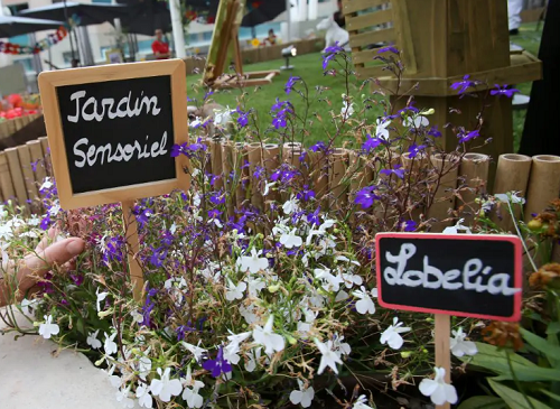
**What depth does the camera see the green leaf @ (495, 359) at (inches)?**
19.6 inches

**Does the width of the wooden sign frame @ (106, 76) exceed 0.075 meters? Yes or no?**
yes

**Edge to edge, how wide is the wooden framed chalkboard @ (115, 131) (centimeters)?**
12.0 centimeters

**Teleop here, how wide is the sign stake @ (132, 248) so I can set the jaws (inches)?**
0.4 inches

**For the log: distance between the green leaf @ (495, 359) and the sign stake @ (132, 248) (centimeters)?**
28.0 centimeters

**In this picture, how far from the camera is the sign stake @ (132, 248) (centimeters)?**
56.8 centimeters

